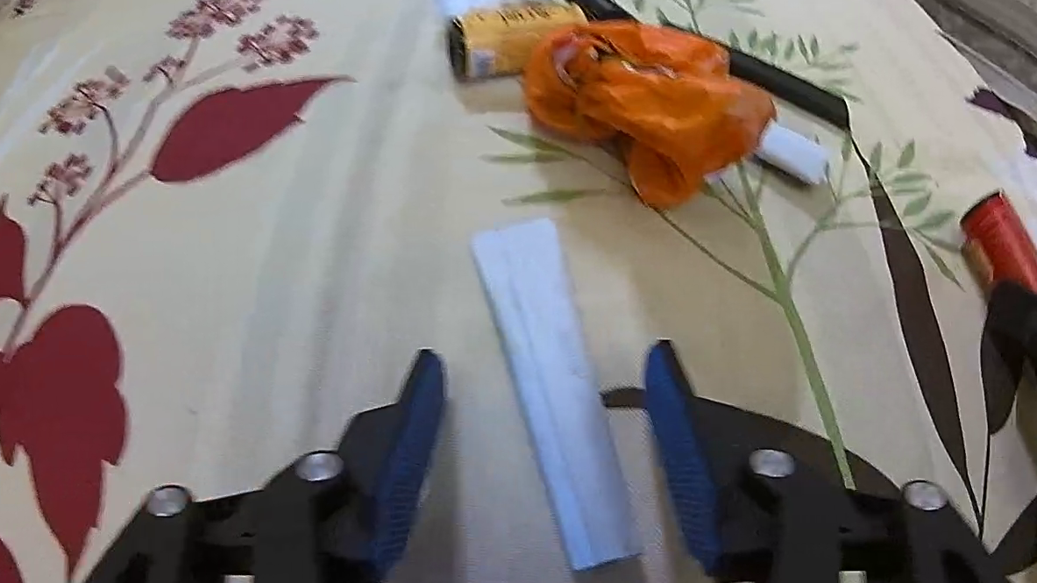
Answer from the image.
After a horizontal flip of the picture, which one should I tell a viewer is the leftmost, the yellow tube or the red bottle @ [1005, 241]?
the red bottle
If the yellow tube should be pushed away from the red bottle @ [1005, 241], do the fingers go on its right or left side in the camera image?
right
